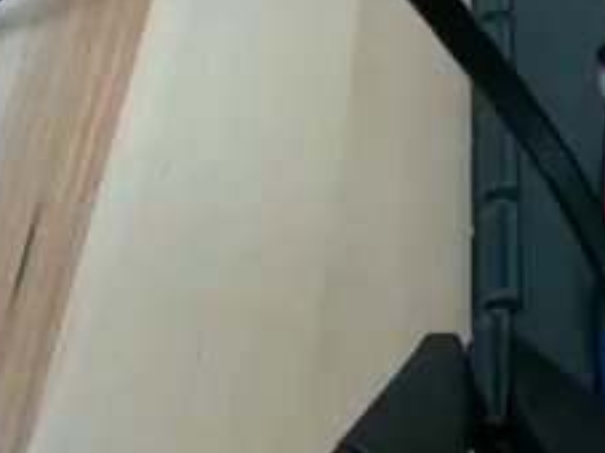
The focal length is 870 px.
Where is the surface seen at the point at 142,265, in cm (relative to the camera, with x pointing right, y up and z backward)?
(-2.9, -0.7, -16.5)

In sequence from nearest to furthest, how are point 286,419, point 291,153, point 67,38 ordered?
point 286,419
point 291,153
point 67,38

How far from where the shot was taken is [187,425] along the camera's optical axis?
14.9cm

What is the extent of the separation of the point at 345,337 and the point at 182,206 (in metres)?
0.042

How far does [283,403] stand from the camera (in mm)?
148

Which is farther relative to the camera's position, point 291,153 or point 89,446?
point 291,153

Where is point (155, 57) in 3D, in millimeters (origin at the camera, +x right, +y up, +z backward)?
(-31, 36, -190)

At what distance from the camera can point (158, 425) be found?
0.150 meters

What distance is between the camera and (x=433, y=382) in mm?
88

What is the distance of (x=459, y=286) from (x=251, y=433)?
0.044 meters

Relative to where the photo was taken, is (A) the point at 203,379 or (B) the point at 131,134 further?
(B) the point at 131,134

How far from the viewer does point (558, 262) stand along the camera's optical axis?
0.472ft

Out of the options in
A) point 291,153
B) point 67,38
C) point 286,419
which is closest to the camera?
point 286,419

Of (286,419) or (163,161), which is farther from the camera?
(163,161)

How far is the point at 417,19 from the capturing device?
18.5 cm

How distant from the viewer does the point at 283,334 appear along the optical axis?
154 millimetres

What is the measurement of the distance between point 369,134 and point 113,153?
52mm

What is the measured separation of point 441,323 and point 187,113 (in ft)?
0.229

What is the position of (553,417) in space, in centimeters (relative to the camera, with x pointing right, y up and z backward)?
(2.3, -1.8, -7.8)

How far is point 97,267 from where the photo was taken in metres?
0.166

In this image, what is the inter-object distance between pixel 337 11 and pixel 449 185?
51mm

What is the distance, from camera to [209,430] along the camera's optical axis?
148mm

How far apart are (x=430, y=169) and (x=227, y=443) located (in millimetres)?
63
